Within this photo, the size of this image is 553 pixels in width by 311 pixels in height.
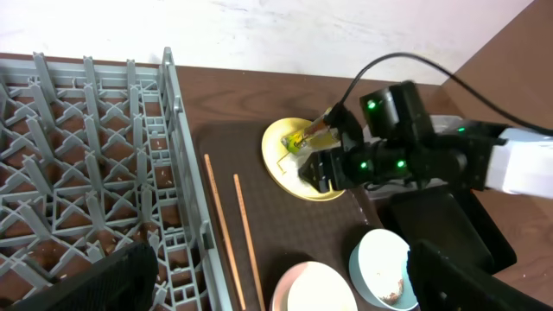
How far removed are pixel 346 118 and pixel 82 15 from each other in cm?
44.3

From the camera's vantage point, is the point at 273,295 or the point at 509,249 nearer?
the point at 273,295

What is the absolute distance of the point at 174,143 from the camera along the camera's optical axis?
1.316 ft

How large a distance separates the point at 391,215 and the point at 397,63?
491mm

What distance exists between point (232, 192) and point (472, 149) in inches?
12.74

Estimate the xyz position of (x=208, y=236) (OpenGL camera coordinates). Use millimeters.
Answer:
(-76, -88, -306)

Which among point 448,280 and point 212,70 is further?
point 212,70

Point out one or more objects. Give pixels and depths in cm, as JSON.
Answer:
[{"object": "green-yellow wrapper", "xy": [302, 139], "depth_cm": 54.4}]

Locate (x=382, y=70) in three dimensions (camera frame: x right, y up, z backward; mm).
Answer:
(300, 247, -809)

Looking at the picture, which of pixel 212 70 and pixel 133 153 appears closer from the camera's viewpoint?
pixel 133 153

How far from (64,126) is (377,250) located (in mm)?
515

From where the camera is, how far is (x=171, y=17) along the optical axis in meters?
0.483

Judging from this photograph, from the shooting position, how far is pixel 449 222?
605 millimetres

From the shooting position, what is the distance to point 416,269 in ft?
0.296

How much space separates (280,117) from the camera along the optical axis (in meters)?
0.592

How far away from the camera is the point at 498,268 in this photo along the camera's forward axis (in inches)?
22.31

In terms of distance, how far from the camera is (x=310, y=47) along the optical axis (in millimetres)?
648

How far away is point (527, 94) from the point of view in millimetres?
790
